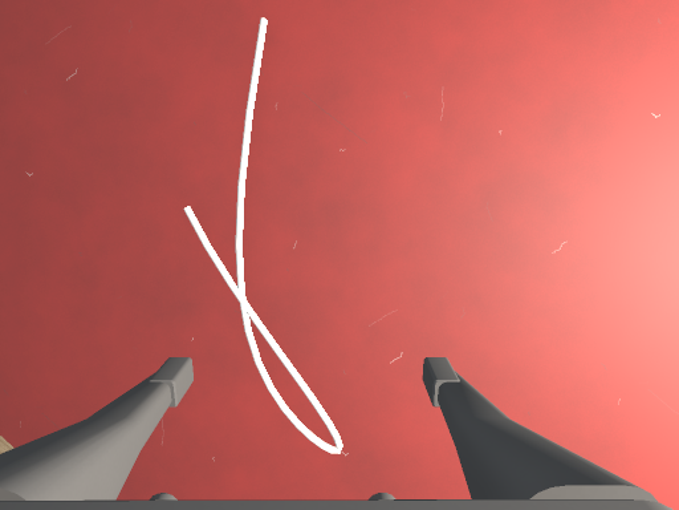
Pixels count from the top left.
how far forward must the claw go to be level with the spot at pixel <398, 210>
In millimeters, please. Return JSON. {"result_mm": 90}
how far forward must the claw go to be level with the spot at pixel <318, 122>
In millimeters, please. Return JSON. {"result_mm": 102}
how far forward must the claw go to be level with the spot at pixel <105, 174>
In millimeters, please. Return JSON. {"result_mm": 107}
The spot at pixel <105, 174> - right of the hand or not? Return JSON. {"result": false}
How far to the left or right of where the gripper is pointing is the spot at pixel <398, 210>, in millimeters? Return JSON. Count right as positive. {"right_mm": 43}
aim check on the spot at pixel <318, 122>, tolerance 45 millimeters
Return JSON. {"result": false}
